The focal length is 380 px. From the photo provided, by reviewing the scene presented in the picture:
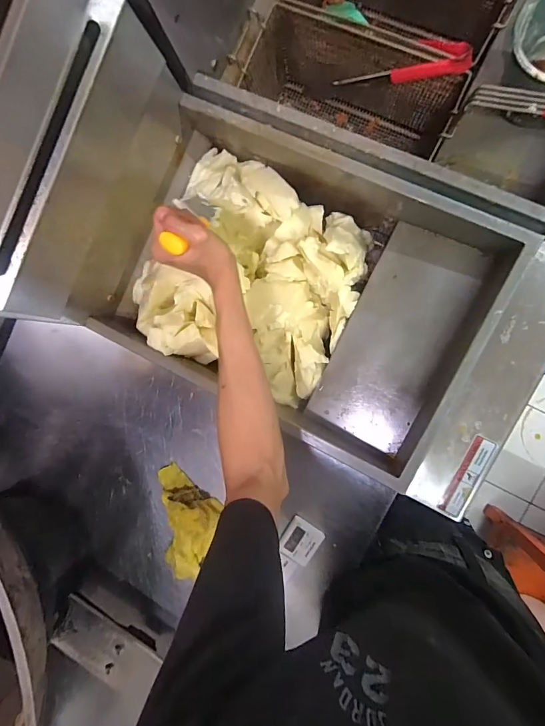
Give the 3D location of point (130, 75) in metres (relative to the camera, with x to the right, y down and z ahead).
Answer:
(-0.167, -0.337, 0.450)

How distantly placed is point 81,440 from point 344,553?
48.3 cm

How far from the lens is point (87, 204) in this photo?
47.4 centimetres

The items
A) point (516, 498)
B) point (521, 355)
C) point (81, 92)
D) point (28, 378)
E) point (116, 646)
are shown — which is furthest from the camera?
point (516, 498)

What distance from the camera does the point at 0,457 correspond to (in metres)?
0.732

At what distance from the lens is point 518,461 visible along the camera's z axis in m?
1.365

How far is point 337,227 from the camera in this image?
638mm

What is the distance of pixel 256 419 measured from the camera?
1.391 ft

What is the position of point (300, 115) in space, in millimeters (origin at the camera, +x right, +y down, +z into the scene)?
(40, -359, 557)

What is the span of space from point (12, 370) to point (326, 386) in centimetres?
56.3

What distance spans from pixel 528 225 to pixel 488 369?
204 mm

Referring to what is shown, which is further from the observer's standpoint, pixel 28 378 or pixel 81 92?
pixel 28 378

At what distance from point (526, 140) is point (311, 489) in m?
0.619

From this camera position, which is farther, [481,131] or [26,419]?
[26,419]

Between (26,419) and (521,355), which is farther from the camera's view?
(26,419)

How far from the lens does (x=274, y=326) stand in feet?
2.078

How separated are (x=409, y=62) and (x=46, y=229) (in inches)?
24.66

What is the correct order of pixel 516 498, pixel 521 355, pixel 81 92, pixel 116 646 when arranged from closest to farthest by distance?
pixel 81 92, pixel 521 355, pixel 116 646, pixel 516 498

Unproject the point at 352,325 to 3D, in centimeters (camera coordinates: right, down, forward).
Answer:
(13.4, -6.3, 63.8)

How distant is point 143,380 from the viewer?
642mm

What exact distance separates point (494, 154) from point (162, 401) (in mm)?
657

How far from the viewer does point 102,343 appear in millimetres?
675

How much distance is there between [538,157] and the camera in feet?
1.859
